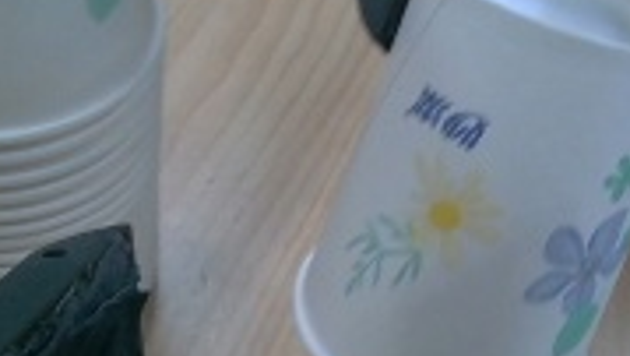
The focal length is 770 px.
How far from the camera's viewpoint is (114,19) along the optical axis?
5.78 inches

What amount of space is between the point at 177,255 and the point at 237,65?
0.301 ft

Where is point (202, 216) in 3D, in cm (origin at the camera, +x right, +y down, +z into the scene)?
(-3.7, 1.3, 25.7)

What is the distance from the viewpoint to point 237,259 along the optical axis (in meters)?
0.25

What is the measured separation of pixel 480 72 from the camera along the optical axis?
4.85 inches

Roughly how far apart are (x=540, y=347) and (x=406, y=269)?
0.03 m

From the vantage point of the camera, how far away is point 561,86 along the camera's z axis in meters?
0.12

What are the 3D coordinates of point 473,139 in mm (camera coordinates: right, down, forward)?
(26, -6, 127)

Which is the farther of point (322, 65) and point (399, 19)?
point (322, 65)

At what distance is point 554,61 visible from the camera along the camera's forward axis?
0.12 meters

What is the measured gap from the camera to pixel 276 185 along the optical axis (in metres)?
0.27

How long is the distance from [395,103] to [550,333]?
0.05m

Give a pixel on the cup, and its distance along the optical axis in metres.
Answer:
(494, 188), 0.128 metres

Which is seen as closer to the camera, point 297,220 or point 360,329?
point 360,329

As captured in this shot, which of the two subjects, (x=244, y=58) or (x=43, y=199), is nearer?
(x=43, y=199)

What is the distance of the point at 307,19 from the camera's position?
0.33 meters

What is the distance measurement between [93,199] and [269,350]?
8.3 centimetres

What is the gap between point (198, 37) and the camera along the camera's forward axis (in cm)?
31.2
